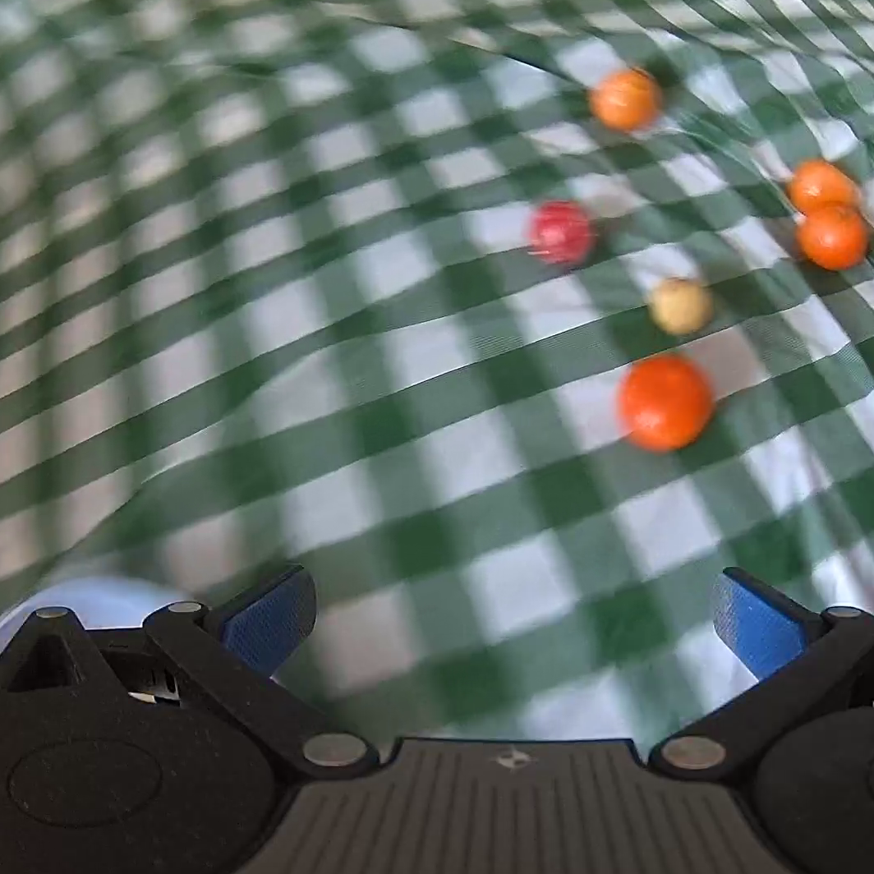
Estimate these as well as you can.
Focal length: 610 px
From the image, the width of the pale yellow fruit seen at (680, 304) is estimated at 2.8 cm.
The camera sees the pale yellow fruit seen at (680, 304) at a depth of 24.8 cm.
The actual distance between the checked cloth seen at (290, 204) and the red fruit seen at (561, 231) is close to 15.6 cm.
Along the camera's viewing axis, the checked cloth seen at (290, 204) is 30.9 cm out.
